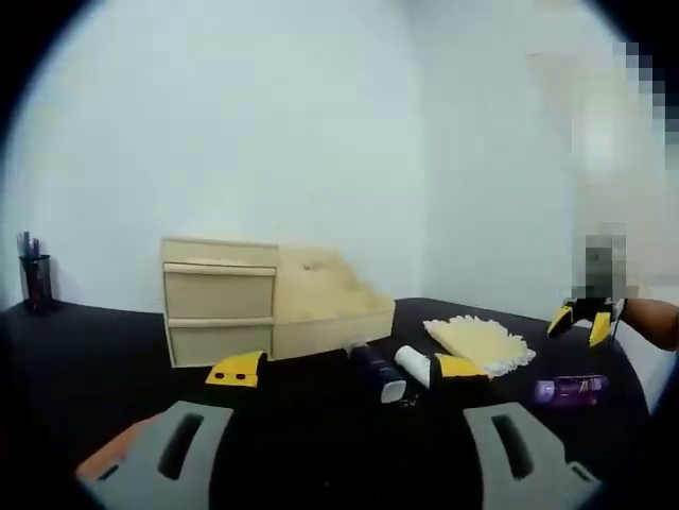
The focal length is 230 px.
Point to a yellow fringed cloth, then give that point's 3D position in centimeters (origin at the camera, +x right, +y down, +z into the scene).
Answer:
(480, 343), at (21.4, 13.7, 28.5)

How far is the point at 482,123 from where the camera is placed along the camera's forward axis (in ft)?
1.847

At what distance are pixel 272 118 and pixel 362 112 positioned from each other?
0.967 ft

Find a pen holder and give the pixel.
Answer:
(35, 278)

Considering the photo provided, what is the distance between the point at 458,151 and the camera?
0.650m

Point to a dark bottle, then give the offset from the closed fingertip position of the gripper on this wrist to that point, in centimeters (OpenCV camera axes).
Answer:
(378, 373), offset (3.8, 6.9, 8.1)

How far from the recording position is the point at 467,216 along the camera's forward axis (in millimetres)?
643

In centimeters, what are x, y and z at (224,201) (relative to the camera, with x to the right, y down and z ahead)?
(-23.3, -10.6, 38.7)

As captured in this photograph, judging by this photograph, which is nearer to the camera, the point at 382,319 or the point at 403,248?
the point at 382,319

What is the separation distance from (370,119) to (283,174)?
354mm

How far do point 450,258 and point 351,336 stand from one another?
1.690 feet

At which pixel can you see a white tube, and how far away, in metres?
[415, 364], 0.236 metres

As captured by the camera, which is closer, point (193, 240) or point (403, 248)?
point (193, 240)

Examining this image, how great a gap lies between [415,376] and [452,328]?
0.577ft

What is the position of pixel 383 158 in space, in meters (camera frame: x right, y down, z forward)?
(0.122, -0.296, 0.636)

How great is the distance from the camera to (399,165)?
2.214 ft

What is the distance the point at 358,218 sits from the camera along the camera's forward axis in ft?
1.941

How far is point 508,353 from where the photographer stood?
24.0cm

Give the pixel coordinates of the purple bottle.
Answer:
(570, 389)

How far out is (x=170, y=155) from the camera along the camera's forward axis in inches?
11.95

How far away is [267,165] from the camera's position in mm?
434
